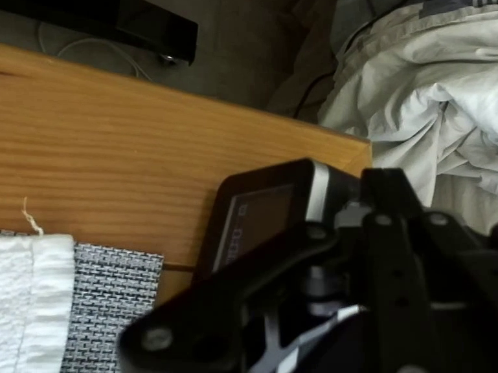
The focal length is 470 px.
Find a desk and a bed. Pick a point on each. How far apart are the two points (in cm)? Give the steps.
Desk: pixel (75, 167), depth: about 19.1 cm
Bed: pixel (497, 101), depth: about 41.3 cm
Gap across the image: about 26.6 cm
Depth gap = 41.3 - 19.1 = 22.2 cm
Distance = sqrt(gap across the image^2 + depth gap^2) = sqrt(26.6^2 + 22.2^2) = 34.6 cm
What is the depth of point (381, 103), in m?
0.50
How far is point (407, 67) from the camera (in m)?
0.48
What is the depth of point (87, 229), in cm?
18.6
